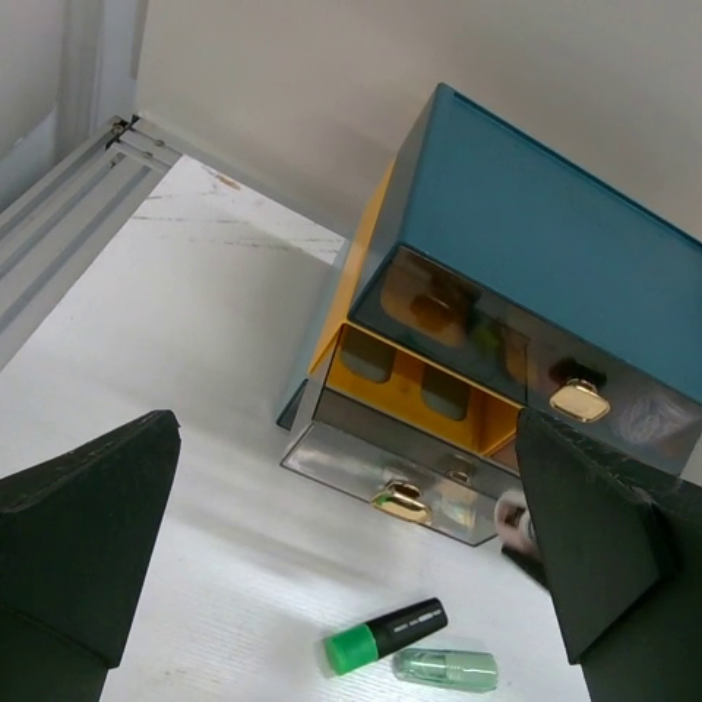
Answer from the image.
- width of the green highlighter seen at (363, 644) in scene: 1.0 in.
